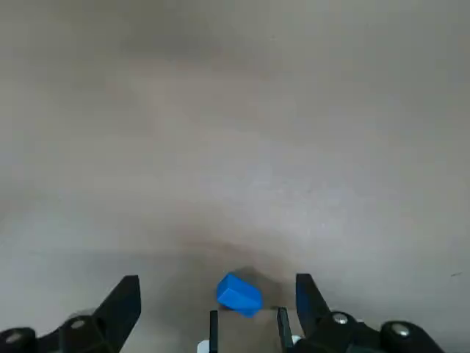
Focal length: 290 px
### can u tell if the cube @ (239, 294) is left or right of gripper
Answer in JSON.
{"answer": "right"}

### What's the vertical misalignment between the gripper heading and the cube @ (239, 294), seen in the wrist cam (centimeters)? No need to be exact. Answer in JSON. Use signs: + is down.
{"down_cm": 6}

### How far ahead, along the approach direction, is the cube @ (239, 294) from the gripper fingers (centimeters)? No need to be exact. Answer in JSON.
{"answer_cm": 8}

